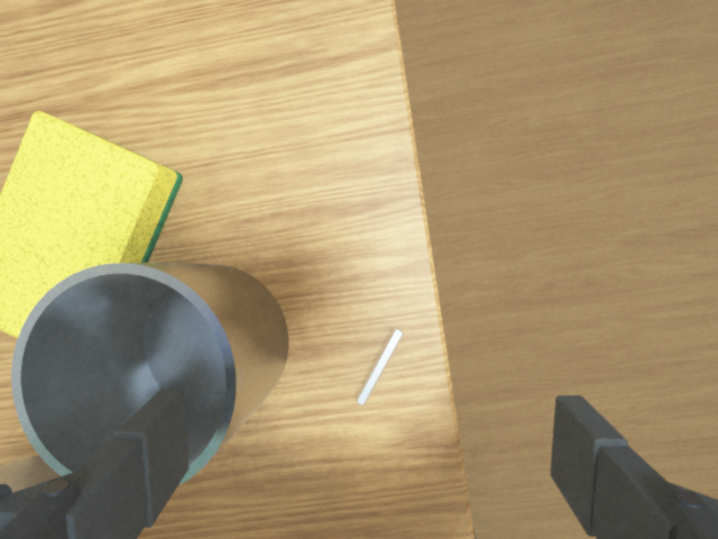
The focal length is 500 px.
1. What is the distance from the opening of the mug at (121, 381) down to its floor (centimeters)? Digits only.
7.9
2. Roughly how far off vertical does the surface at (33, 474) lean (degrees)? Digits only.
2
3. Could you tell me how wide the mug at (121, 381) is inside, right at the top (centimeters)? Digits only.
7.3
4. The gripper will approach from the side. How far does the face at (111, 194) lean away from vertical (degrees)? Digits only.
90
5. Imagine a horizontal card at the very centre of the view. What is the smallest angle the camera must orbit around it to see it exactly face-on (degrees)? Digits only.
5
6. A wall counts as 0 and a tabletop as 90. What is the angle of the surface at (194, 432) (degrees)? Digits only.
1
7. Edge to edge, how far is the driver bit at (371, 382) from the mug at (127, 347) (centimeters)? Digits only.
3.8
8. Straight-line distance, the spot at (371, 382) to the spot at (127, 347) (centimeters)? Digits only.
11.8
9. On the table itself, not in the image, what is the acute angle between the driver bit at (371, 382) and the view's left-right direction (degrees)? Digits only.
62
